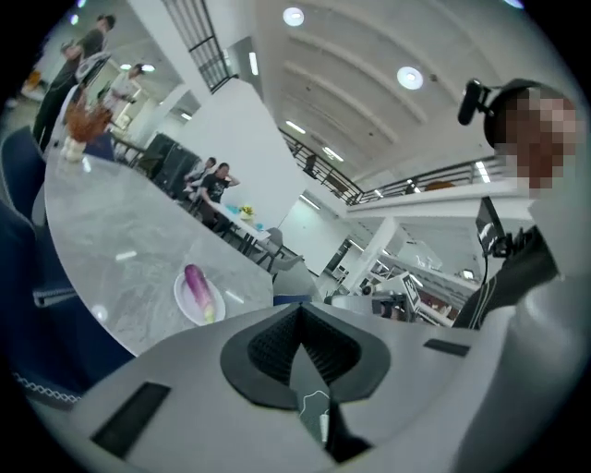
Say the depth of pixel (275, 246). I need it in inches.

110.4

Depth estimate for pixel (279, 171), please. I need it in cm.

331.7

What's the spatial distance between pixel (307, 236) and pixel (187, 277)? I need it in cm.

601.3

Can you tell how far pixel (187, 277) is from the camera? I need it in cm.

30.4

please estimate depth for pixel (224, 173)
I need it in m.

2.005

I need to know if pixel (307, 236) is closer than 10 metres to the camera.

Yes.

